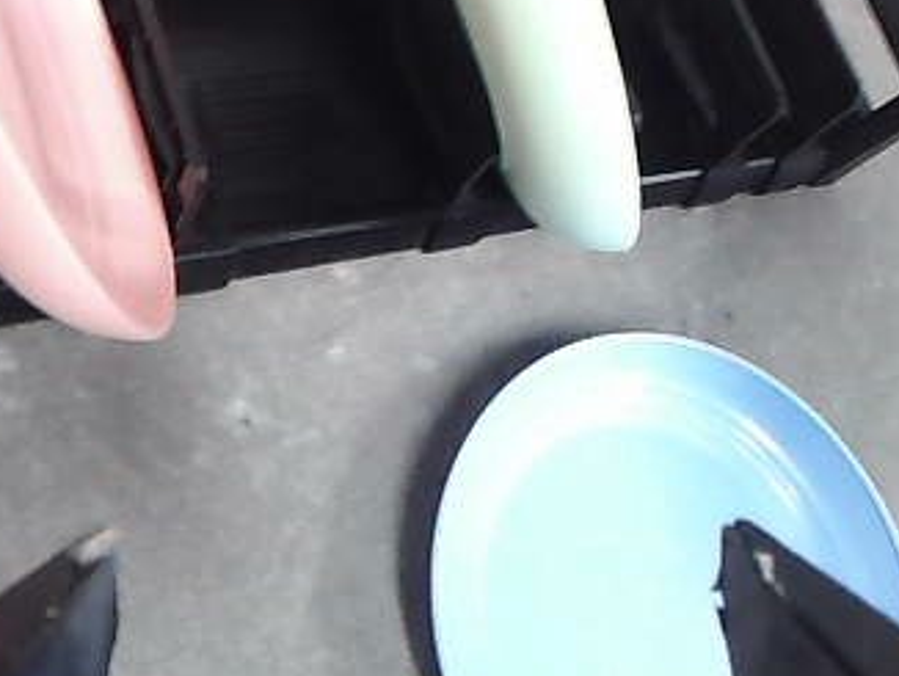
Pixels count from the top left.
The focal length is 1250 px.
Q: side-to-side offset of the blue plate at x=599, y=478 from fingertips
Give it in inches.
A: Roughly 2.6 inches to the right.
Q: Depth reading at the blue plate (inches)?
A: Roughly 18.4 inches.
Q: how far till the fingertips are even with the black rack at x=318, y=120
Give it in inches.
A: About 14.2 inches.
Q: is it lined up with the black rack within 1.1 inches or not
A: No
